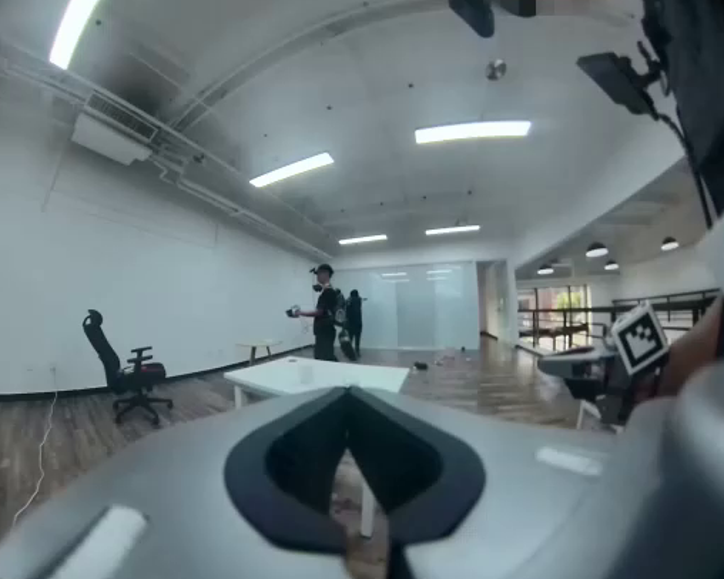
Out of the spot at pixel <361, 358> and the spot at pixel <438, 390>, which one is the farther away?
spot at pixel <361, 358>
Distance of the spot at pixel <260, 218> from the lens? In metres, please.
3.25
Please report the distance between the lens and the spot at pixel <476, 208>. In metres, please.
4.65
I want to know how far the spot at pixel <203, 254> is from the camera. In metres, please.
2.75
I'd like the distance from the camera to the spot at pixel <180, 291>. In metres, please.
2.40
